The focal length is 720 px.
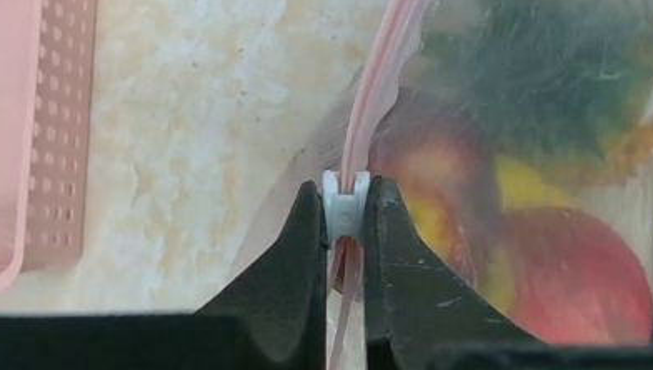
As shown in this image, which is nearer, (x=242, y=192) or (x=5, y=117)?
(x=242, y=192)

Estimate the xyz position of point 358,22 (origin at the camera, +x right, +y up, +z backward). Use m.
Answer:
(0.021, 0.103, -0.449)

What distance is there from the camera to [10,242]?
0.471m

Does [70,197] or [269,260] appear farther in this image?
[70,197]

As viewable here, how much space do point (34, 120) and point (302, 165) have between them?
0.505 ft

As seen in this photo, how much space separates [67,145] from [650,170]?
0.345 metres

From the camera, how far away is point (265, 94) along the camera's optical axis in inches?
17.89

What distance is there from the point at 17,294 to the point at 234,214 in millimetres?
147

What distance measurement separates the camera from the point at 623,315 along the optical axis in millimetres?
406

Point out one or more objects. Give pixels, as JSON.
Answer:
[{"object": "thin pale-pink zipper strip", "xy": [410, 10]}]

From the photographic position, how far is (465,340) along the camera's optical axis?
0.259 ft

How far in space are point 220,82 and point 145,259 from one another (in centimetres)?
11.9

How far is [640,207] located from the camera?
411 millimetres

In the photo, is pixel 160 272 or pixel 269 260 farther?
pixel 160 272

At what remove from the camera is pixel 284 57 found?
455mm

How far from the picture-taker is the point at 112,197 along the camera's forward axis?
46.4 cm

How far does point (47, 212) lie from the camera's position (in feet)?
1.357

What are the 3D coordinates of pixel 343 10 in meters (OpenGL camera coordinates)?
(0.011, 0.112, -0.451)
